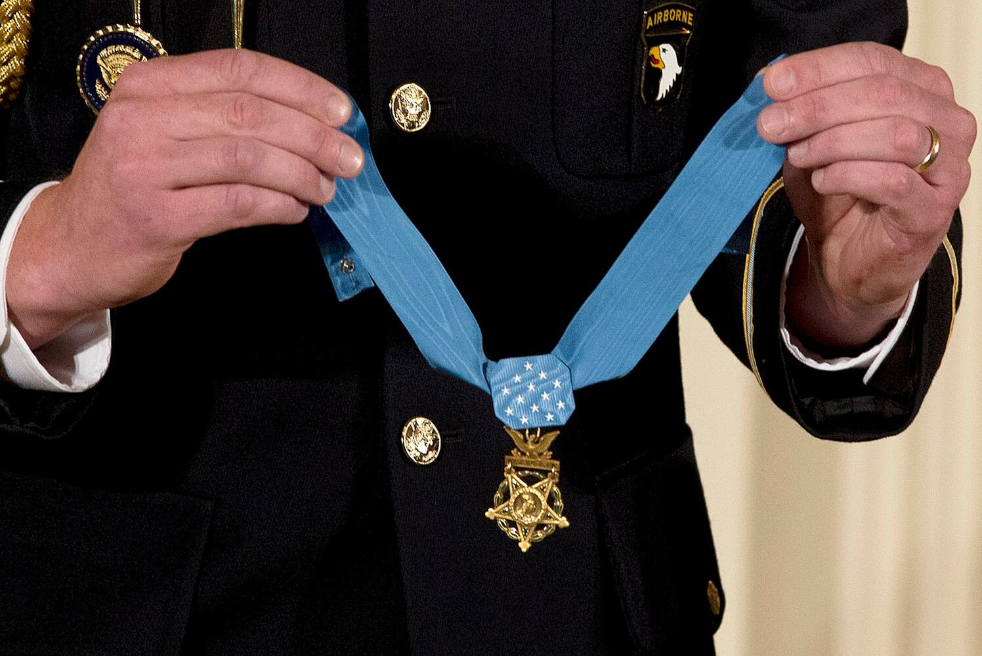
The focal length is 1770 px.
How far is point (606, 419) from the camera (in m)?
0.863
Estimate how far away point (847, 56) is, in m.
0.717
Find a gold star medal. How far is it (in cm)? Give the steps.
Pixel: (532, 451)
Endpoints: (528, 549), (532, 357)
Apparent size = √((532 − 528)² + (549 − 357)²) = 192 px
Actual size ≈ 9.0 cm
Distance = focal length × actual size / apparent size = 1770 × 9.0 / 192 = 83.0 cm
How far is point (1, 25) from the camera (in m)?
0.807
